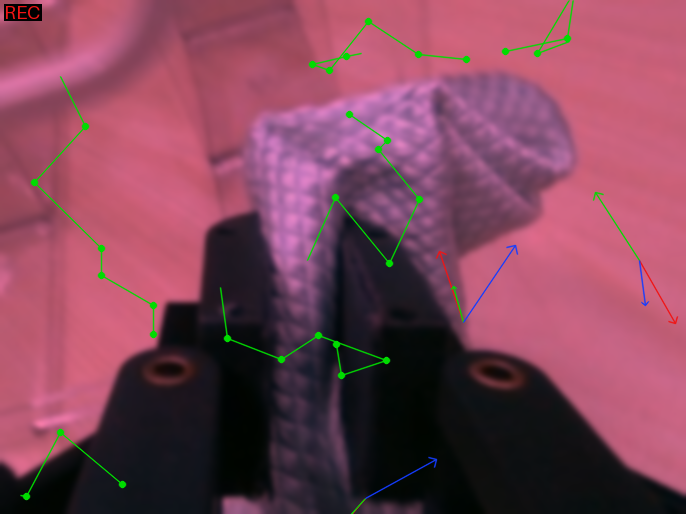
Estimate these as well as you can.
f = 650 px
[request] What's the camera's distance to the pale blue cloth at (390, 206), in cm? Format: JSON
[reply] {"result_cm": 10.2}
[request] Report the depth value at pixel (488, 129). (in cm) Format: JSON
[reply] {"result_cm": 10.5}
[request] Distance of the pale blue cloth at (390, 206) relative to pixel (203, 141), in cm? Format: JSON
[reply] {"result_cm": 13.8}
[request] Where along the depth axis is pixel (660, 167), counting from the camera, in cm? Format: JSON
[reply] {"result_cm": 19.5}
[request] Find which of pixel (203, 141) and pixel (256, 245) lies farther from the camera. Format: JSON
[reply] {"result": "pixel (203, 141)"}
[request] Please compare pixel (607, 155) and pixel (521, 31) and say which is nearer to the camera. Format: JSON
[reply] {"result": "pixel (607, 155)"}
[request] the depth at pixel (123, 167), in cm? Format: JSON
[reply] {"result_cm": 21.9}
